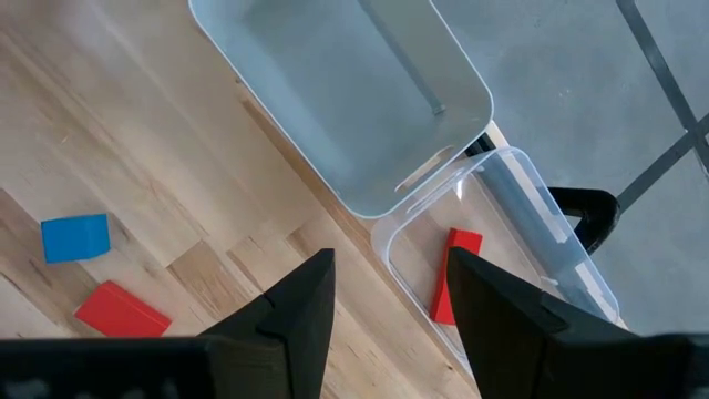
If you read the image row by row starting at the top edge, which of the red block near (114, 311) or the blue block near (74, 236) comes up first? The blue block
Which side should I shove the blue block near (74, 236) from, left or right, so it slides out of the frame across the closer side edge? Right
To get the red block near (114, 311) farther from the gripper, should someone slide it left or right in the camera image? Left
